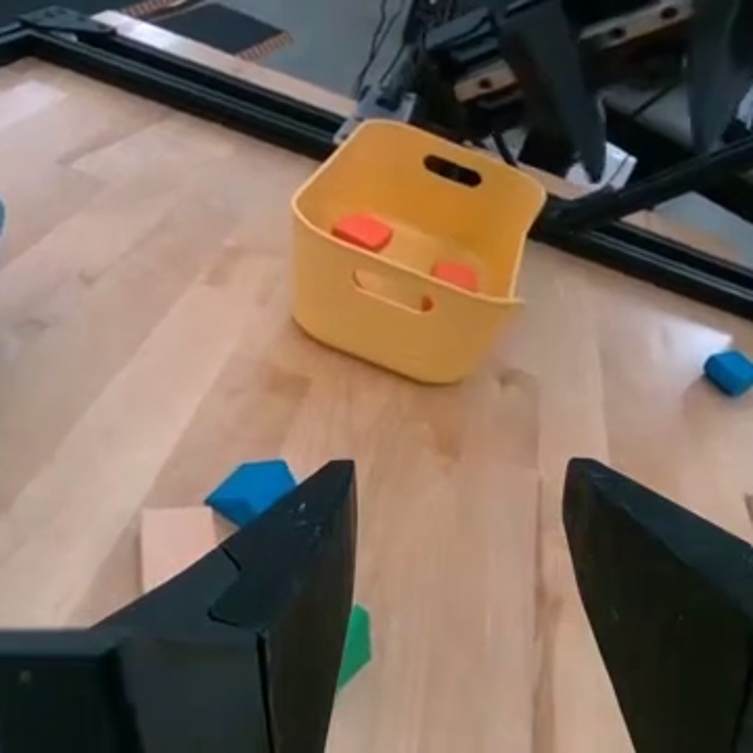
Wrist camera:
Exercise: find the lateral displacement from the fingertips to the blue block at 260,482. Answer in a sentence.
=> Lining my fingers up with the blue block at 260,482 takes a sideways move of 0.070 meters to the left.
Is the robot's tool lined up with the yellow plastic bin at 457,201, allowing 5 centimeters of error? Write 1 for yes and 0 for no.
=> 1
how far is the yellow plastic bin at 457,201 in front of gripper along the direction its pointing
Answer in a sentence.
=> Projected onto the approach axis, the distance from the fingertips to the yellow plastic bin at 457,201 comes to 0.445 meters.
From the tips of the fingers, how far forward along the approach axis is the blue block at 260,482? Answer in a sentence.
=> Along where the gripper points, the separation between its tips and the blue block at 260,482 is 0.170 meters.
